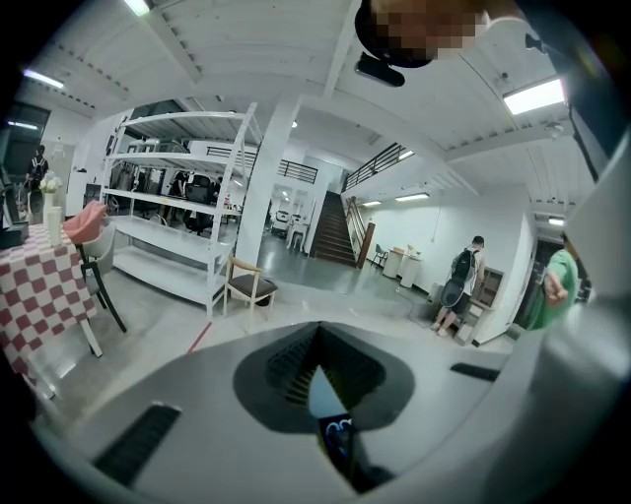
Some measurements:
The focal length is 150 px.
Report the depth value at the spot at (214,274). 1.255 m.
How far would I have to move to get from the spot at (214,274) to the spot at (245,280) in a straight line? 0.319 m.
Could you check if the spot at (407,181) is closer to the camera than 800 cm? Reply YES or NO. YES.
